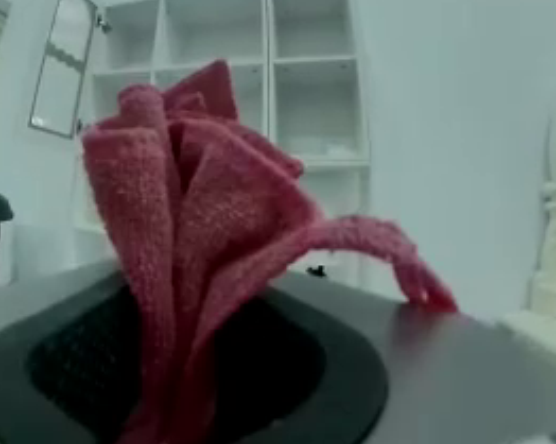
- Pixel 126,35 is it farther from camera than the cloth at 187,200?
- Yes.
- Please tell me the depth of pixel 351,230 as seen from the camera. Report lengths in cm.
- Looks like 8.3 centimeters.
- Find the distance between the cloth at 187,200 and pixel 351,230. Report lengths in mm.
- Just about 43 millimeters.
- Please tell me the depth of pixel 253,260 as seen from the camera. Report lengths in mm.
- Looks like 86 millimeters.
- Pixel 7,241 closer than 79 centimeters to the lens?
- No.
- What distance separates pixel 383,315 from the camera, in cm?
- About 8.4 centimeters from the camera.
